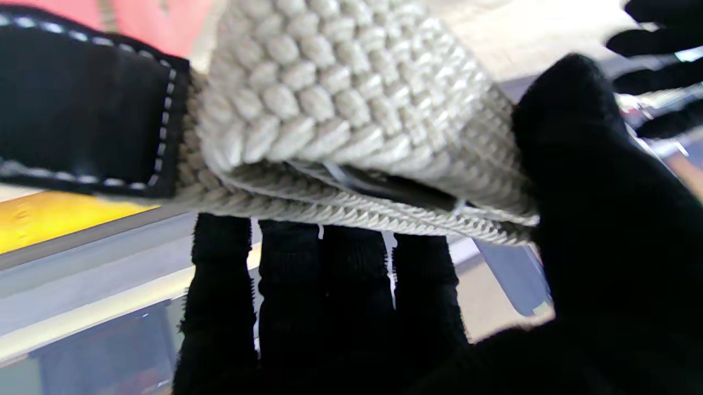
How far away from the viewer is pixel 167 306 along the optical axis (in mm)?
325

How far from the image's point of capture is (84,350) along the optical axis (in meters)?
0.292

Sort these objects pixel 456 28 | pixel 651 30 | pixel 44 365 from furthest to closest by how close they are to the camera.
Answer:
pixel 456 28
pixel 44 365
pixel 651 30

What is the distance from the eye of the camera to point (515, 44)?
1.654 ft

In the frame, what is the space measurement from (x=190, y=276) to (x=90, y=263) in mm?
105

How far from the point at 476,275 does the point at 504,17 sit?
0.359 meters

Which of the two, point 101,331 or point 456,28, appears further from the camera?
point 456,28

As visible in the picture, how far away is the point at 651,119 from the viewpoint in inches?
8.55

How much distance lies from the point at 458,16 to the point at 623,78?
207 mm

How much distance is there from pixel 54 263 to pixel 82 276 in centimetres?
3.3

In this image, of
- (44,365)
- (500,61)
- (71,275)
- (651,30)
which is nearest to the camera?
(651,30)

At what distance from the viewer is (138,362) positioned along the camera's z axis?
299mm

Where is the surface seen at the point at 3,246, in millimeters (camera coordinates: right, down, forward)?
(-371, 52, 312)

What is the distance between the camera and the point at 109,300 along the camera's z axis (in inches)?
12.40

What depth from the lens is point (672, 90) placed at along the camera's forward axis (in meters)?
0.221

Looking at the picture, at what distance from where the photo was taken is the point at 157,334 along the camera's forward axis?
313 mm

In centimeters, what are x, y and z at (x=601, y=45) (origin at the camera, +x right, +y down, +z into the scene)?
(58.0, -35.3, 68.6)

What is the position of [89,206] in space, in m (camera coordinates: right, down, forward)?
(-0.311, 0.010, 0.352)

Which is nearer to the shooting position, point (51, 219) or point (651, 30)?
point (651, 30)

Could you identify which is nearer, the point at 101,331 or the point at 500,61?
the point at 101,331

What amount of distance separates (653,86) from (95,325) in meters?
0.539

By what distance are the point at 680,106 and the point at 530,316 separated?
0.992ft

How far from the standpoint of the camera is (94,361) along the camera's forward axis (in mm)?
291
